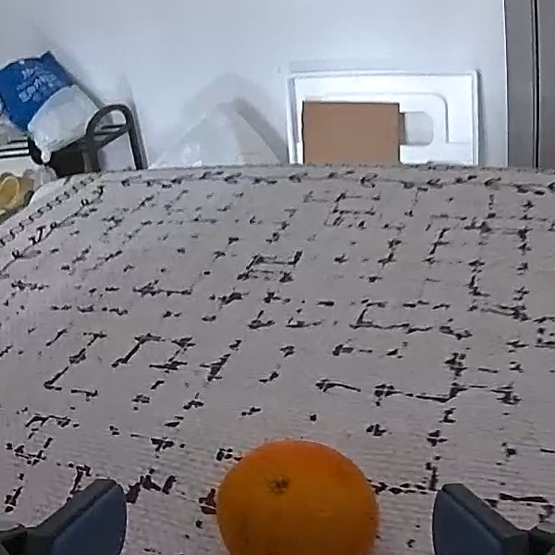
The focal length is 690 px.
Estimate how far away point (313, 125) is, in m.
1.637
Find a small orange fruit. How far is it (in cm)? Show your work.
Pixel: (295, 508)
Edges: (216, 515), (378, 515)
Size in pixels = 378 - 216 = 162 px
Physical size ≈ 4.2 cm
Depth = focal length × physical size / size in pixels = 690 × 4.2 / 162 = 17.9 cm
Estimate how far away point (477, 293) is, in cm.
28.8
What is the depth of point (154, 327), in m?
0.299
